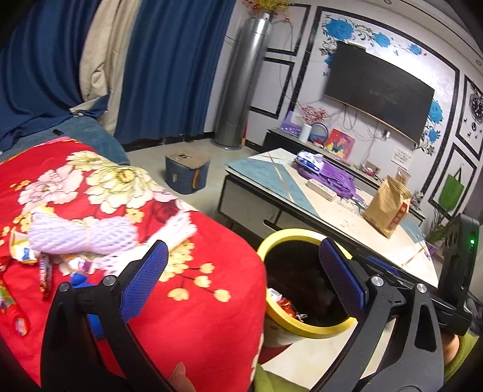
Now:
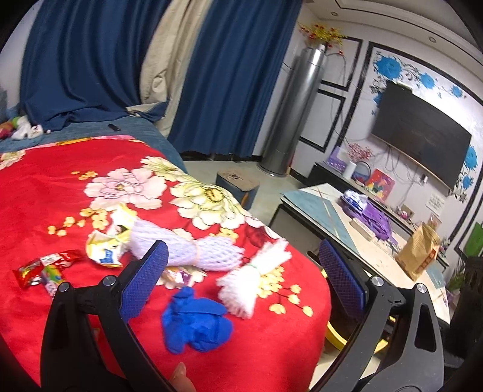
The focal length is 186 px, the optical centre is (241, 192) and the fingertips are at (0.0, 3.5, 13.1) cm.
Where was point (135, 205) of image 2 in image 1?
[54, 202]
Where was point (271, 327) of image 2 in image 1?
[167, 317]
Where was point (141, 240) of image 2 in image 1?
[38, 232]
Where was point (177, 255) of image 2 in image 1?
[62, 241]
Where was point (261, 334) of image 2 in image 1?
[155, 326]
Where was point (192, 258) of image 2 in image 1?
[82, 244]
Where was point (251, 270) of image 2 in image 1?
[139, 249]
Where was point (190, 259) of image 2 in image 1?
[79, 244]
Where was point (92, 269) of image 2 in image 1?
[20, 269]
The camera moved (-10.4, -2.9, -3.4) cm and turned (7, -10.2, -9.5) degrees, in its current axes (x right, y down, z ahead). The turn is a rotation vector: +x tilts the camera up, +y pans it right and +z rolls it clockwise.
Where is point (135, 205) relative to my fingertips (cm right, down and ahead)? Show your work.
Match in image 1: (54, 202)
Lens distortion: too large to triangulate
Depth ≈ 28.8 cm
Right of the camera ≈ -18.6 cm
Down from the camera ≈ 2.3 cm
Offset = (right, down, depth) - fingertips = (-18.6, 2.3, 28.8) - (0.0, 3.5, 13.1) = (-18.6, -1.2, 15.7) cm
Between the fingers? no
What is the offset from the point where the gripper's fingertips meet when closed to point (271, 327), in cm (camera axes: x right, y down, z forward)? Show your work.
Match in image 1: (167, 317)
Lens distortion: too large to triangulate
Depth ≈ 17.3 cm
Right of the camera ≈ 3.5 cm
Down from the camera ≈ 15.8 cm
Offset = (right, down, depth) - fingertips = (3.5, 15.8, 17.3) - (0.0, 3.5, 13.1) = (3.5, 12.3, 4.2) cm
Between the fingers? no
